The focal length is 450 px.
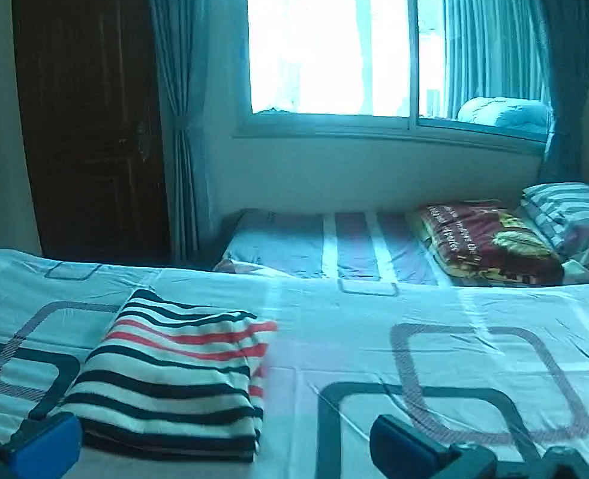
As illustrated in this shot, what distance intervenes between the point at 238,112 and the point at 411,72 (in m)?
0.91

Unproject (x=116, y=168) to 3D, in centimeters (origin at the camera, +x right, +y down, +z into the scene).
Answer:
(-94.7, -41.0, 226.9)

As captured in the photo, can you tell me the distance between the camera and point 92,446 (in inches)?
16.27

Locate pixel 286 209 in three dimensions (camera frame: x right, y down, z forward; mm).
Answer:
(-40, -155, 2280)

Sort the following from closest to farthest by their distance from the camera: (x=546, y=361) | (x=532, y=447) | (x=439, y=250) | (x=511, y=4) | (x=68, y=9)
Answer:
(x=532, y=447) < (x=546, y=361) < (x=439, y=250) < (x=68, y=9) < (x=511, y=4)

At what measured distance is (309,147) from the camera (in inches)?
86.23

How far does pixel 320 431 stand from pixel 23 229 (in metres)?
2.50

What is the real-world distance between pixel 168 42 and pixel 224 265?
114.2 cm

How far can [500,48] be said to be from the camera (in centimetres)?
318.7

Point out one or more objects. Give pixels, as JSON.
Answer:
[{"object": "window", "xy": [389, 37]}]

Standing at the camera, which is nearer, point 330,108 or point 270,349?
point 270,349

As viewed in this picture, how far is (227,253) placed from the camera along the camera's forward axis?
1704 millimetres

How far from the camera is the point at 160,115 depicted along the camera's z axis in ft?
7.01

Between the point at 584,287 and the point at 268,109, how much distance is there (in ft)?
5.99

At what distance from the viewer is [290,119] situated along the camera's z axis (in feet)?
7.17

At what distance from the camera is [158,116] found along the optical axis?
7.120 ft

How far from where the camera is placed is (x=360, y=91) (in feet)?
7.51

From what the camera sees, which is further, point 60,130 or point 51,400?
point 60,130
